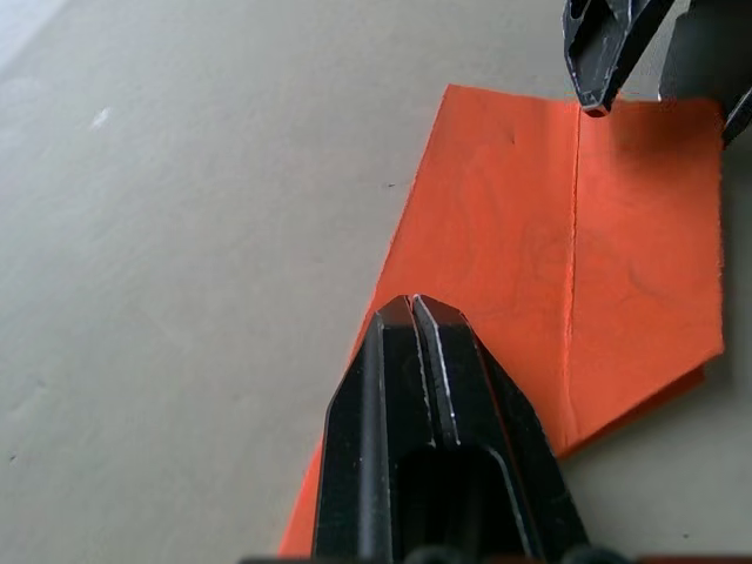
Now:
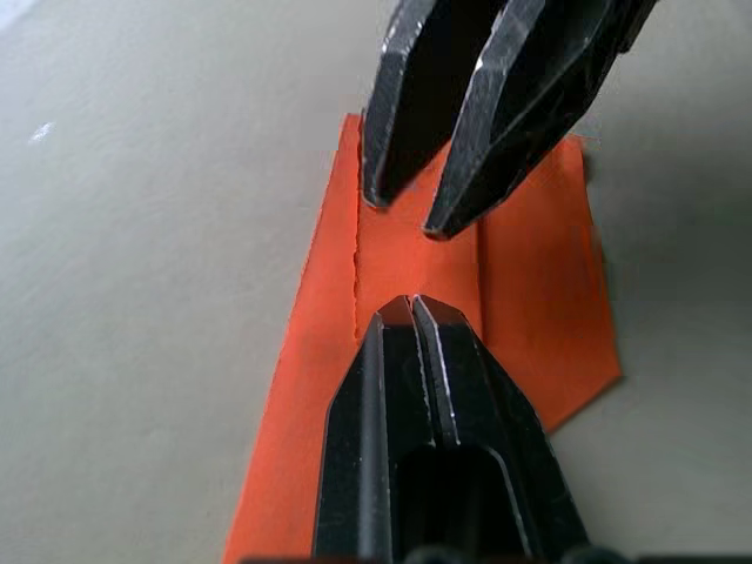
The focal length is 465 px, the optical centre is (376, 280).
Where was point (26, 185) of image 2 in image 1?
[93, 168]
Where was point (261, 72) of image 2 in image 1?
[307, 51]
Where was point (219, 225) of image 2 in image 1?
[283, 201]
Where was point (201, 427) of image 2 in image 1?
[288, 391]
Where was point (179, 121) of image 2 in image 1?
[232, 102]
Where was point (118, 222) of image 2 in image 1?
[185, 202]
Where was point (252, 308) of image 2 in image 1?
[324, 280]
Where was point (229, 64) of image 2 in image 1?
[275, 44]
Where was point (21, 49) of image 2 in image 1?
[71, 37]
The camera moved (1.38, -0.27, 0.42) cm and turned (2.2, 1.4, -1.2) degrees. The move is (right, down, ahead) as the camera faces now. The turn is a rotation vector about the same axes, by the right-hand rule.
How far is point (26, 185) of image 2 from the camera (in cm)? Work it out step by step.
Match in image 1: (93, 168)
Lens distortion: small
Without the rotation = (93, 168) rotated by (-2.2, -1.4, 1.2) degrees = (82, 179)
Shift in x = 82 - 26 = 56 px
Pixels from centre = 82 - 376 = -294 px
Depth = (focal length × move right - pixels from centre × move ahead) / shift = (465 × 1.38 - (-294) × 0.42) / 56 = (641.7 - (-123.48)) / 56 = 765.18 / 56 = 13.7 cm
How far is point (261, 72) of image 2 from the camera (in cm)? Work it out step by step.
Match in image 1: (307, 51)
Lens distortion: small
Without the rotation = (307, 51) rotated by (-2.2, -1.4, 1.2) degrees = (301, 70)
Shift in x = 301 - 261 = 40 px
Pixels from centre = 301 - 376 = -75 px
Depth = (focal length × move right - pixels from centre × move ahead) / shift = (465 × 1.38 - (-75) × 0.42) / 40 = (641.7 - (-31.5)) / 40 = 673.2 / 40 = 16.8 cm
